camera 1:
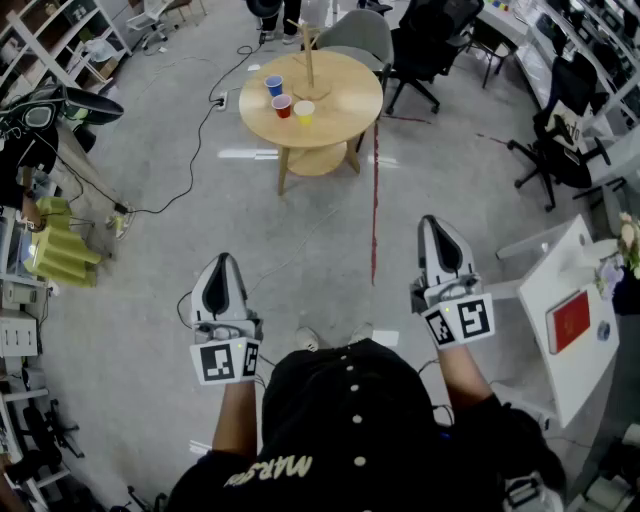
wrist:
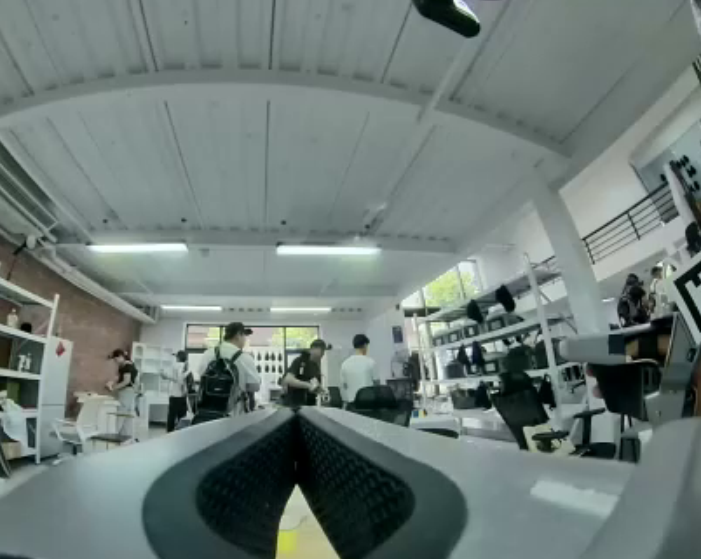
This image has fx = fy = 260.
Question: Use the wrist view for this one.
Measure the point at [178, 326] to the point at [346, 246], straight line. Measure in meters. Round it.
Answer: 5.3 metres

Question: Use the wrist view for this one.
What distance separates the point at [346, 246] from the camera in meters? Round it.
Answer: 3.1 metres

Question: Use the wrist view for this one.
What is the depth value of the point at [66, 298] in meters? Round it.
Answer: 2.9 metres

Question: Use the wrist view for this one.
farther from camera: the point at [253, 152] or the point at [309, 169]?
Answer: the point at [309, 169]

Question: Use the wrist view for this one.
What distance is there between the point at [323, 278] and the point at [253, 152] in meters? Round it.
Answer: 3.1 metres

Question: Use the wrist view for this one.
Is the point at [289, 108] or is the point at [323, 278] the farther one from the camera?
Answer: the point at [323, 278]

